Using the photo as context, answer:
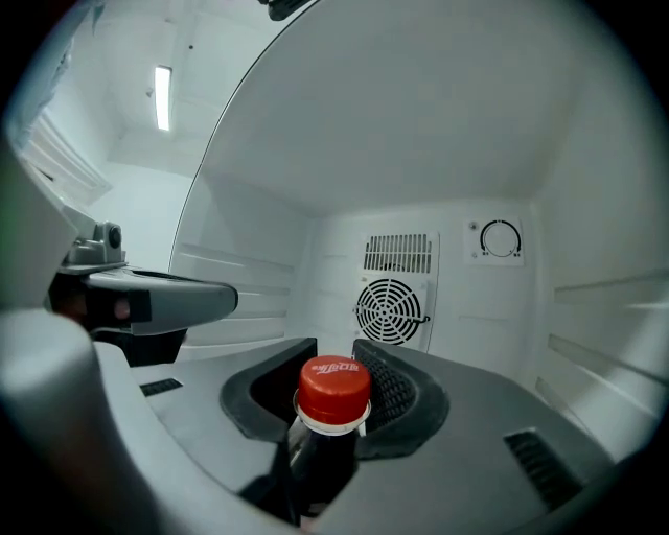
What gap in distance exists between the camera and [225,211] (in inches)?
7.33

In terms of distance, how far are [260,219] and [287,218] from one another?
0.047m

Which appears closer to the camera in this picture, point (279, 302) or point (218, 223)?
point (218, 223)

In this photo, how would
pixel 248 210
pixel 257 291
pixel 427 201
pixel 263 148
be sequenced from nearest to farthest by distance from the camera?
pixel 263 148 < pixel 427 201 < pixel 248 210 < pixel 257 291

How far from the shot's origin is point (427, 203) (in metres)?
0.164

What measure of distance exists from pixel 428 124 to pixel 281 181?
0.523 ft

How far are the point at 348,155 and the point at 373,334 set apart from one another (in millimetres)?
201

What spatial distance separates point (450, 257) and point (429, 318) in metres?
0.071

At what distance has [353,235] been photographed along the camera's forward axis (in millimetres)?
237

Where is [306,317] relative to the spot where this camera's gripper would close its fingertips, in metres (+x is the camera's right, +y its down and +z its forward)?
(-0.045, 0.050, 0.166)

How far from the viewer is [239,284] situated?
210 millimetres

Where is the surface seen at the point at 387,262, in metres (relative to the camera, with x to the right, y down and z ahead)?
(0.066, 0.004, 0.198)

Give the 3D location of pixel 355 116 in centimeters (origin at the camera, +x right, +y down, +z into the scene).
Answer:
(1.3, -9.6, 8.4)

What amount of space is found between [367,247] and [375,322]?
102 mm

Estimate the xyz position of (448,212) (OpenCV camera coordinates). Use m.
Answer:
(0.132, -0.055, 0.158)

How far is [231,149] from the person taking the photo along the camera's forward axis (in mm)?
121

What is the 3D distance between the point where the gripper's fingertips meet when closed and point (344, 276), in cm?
13.4

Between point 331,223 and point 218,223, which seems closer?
point 218,223

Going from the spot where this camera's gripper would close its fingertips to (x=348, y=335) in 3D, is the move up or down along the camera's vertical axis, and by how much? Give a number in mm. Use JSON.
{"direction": "down", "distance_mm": 56}

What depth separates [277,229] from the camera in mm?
248

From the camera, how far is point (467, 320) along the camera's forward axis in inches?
5.15

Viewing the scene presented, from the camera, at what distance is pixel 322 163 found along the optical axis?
0.138 metres

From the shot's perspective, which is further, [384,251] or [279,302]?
[279,302]

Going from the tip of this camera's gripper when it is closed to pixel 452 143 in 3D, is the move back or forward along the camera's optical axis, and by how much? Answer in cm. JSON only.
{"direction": "back", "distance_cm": 2.3}

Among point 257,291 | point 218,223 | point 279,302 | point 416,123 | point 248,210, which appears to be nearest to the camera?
point 416,123

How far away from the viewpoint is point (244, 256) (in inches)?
8.37

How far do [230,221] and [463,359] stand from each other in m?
0.332
